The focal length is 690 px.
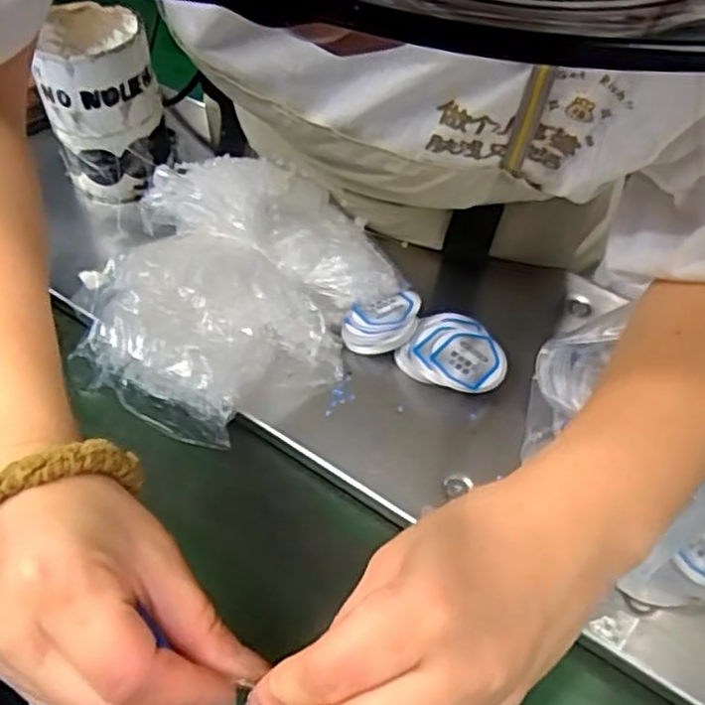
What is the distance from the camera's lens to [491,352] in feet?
1.42

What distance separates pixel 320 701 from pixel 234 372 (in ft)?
0.78

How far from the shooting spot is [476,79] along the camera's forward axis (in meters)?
0.26

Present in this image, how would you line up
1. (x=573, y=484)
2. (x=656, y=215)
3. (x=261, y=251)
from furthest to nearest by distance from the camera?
(x=261, y=251), (x=656, y=215), (x=573, y=484)

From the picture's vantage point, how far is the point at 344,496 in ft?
1.35

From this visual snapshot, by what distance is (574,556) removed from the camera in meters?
0.20

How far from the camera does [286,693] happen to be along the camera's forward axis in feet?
0.65

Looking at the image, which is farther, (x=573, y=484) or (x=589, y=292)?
(x=589, y=292)

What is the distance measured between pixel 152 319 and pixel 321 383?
4.40 inches

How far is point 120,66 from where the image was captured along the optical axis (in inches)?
18.53

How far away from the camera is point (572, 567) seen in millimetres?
204

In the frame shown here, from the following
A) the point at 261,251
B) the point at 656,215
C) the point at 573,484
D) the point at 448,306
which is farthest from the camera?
the point at 448,306

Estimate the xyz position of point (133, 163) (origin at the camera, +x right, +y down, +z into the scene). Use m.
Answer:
(-0.166, -0.143, 0.520)

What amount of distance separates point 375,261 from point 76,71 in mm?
235

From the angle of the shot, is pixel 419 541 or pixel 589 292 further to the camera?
pixel 589 292

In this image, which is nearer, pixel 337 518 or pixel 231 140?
pixel 337 518

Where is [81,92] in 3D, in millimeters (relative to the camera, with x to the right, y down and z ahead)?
(-185, -178, 469)

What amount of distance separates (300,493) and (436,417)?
0.322ft

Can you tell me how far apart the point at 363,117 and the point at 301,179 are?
197mm

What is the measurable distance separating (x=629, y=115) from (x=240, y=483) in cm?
29.1

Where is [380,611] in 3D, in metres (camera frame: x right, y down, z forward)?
(0.008, 0.069, 0.183)

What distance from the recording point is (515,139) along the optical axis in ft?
0.94

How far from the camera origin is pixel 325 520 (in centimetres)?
40.9
